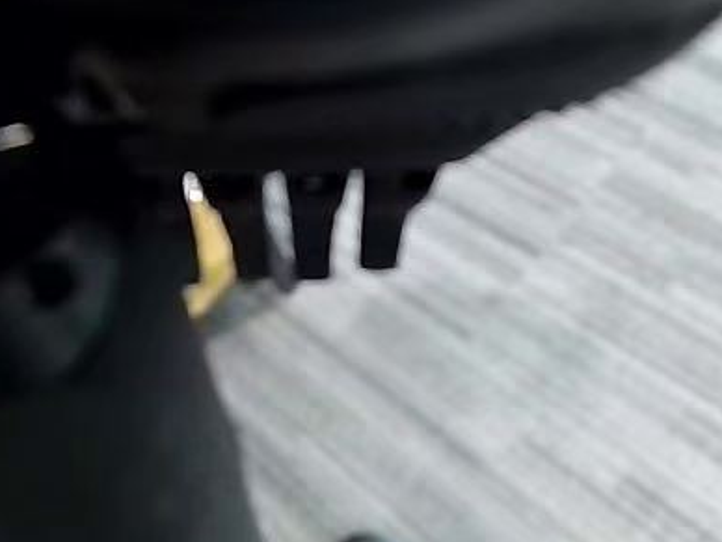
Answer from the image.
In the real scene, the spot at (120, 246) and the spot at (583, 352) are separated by 59.7 centimeters, point to point.
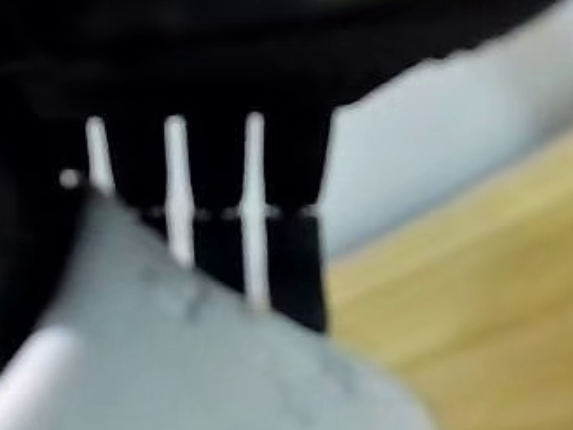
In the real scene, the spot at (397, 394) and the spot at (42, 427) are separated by 5.5 centimeters, point to point.
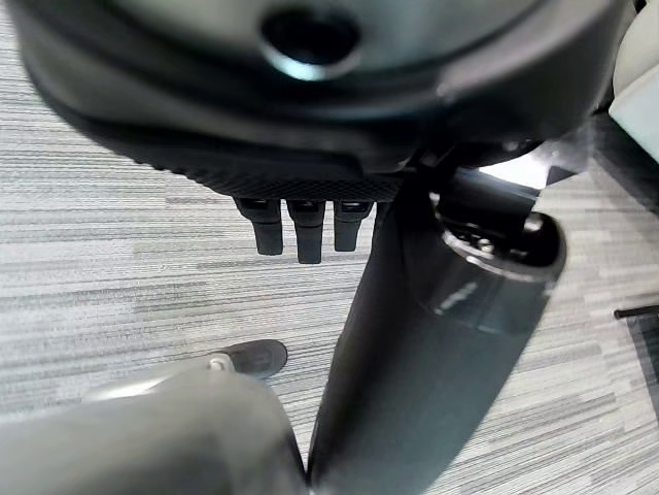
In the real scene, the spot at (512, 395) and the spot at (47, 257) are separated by 91.2 centimeters, point to point.
